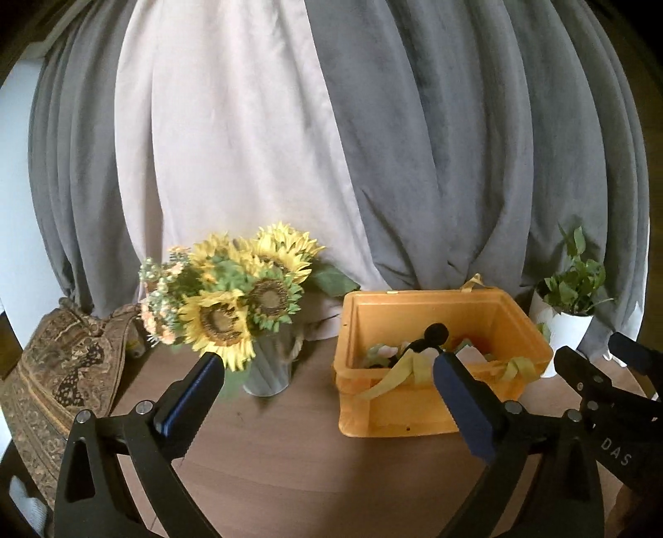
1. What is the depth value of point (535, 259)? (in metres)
Its depth is about 0.407 metres.
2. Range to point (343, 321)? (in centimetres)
Around 33.8 centimetres.
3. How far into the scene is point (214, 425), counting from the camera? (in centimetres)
32.9 centimetres, roughly.
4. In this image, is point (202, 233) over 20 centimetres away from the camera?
Yes
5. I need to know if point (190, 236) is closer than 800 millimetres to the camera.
Yes
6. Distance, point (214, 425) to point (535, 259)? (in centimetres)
It's about 68.6 centimetres.
